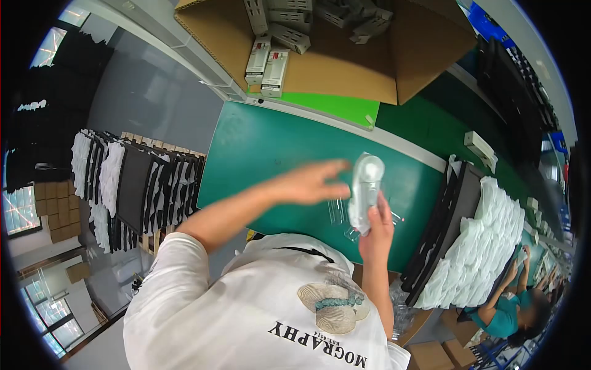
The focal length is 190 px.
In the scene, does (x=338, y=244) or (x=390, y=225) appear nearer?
(x=390, y=225)

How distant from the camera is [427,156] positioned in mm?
469

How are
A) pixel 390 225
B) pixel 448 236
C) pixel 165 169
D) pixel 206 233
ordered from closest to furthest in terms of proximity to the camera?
pixel 206 233 < pixel 390 225 < pixel 448 236 < pixel 165 169

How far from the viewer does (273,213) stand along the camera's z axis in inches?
21.30

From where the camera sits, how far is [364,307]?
0.222 metres

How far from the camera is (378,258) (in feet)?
0.977

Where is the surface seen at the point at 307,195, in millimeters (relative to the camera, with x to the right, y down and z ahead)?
(19, 9, 286)

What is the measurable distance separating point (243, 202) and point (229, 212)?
27 mm

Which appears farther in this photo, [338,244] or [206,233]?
[338,244]

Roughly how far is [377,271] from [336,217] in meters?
0.212

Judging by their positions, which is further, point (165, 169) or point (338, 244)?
point (165, 169)

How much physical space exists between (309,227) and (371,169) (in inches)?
11.38

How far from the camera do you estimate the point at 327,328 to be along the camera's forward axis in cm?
17.7

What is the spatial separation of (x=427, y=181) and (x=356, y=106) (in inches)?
12.32

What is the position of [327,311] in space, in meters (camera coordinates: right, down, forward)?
(0.040, 0.152, 0.198)

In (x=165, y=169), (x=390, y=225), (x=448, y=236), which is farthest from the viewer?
(x=165, y=169)

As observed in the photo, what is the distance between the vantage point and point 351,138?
48.2cm

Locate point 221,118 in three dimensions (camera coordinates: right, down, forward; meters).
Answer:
(-0.220, -0.212, 0.508)

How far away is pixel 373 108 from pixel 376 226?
317 millimetres

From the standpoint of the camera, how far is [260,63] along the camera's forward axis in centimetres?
40.3

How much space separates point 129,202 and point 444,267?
51.51 inches

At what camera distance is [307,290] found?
0.212m

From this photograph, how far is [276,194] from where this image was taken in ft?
0.943
